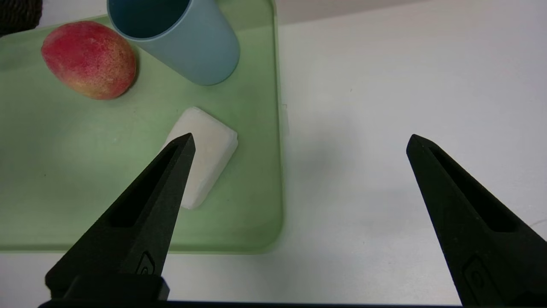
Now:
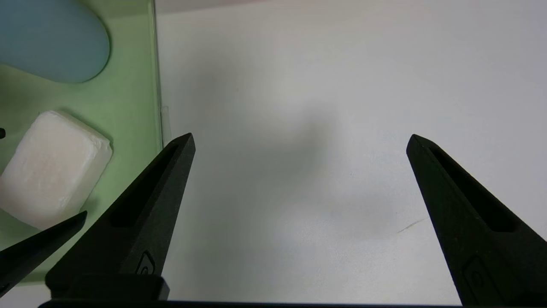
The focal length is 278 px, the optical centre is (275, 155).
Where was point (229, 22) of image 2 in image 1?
[345, 30]
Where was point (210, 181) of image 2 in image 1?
[324, 173]
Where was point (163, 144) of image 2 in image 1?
[282, 139]
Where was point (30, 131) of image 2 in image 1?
[179, 123]
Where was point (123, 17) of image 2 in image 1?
[250, 29]
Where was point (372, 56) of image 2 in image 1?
[490, 57]
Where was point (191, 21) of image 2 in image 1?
[309, 30]
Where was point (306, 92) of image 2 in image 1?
[420, 93]
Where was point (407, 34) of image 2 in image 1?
[532, 34]
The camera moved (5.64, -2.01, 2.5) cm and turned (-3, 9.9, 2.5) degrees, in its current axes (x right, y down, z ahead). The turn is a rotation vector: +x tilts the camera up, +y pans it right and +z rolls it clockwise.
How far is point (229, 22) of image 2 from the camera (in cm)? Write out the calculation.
In image 1: (345, 30)
Lens distortion: small
Without the rotation = (345, 30) rotated by (3, -9.9, -2.5) degrees = (291, 14)
Disparity in x = 291 − 229 = 62 px
Pixels from centre = 291 − 275 = 16 px
Depth = (focal length × move right − pixels from centre × move ahead) ÷ disparity = (278 × 5.64 − 16 × 2.5) ÷ 62 = (1567.92 − 40) ÷ 62 = 1527.92 ÷ 62 = 24.6 cm
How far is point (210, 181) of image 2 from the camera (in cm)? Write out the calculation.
In image 1: (324, 173)
Lens distortion: small
Without the rotation = (324, 173) rotated by (3, -9.9, -2.5) degrees = (276, 157)
Disparity in x = 276 − 210 = 66 px
Pixels from centre = 276 − 275 = 1 px
Depth = (focal length × move right − pixels from centre × move ahead) ÷ disparity = (278 × 5.64 − 1 × 2.5) ÷ 66 = (1567.92 − 2.5) ÷ 66 = 1565.42 ÷ 66 = 23.7 cm
